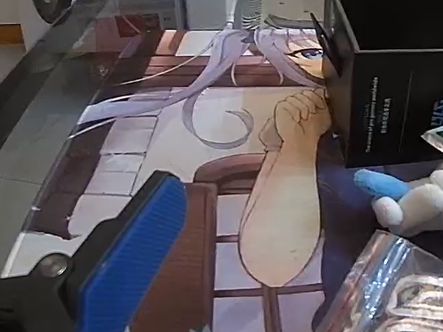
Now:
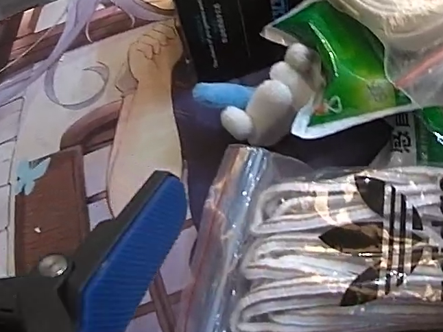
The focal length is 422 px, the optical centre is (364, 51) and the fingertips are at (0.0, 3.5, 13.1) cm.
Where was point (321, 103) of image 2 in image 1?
out of view
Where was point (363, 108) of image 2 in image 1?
out of view
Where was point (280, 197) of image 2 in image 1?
[419, 287]
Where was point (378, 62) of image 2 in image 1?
out of view
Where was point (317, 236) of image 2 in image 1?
out of view
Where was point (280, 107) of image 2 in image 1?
[433, 209]
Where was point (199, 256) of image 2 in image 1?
[331, 321]
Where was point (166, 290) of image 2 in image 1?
out of view
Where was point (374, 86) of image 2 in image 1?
out of view
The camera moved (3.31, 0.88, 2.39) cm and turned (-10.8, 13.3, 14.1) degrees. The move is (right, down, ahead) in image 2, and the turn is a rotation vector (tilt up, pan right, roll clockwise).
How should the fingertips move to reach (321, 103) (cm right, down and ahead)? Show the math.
In image 1: out of view, so can't triangulate
Depth by eye ~ 14.9 cm
Right of the camera = (x - centre x) * depth / focal length = (321 - 364) * 14.9 / 422 = -1.5 cm
Down from the camera = (y - centre y) * depth / focal length = (103 - 51) * 14.9 / 422 = 1.8 cm
Offset = (right, down, depth) - fingertips = (-1.5, 1.8, 14.9) - (0.0, 3.5, 13.1) = (-1.5, -1.7, 1.8) cm
Is that point where the fingertips would close? no
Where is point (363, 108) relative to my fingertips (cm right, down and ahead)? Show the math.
In image 1: out of view, so can't triangulate
Depth by eye ~ 14.9 cm
Right of the camera = (x - centre x) * depth / focal length = (363 - 364) * 14.9 / 422 = 0.0 cm
Down from the camera = (y - centre y) * depth / focal length = (108 - 51) * 14.9 / 422 = 2.0 cm
Offset = (right, down, depth) - fingertips = (0.0, 2.0, 14.9) - (0.0, 3.5, 13.1) = (0.0, -1.5, 1.8) cm
Is that point where the fingertips would close? no
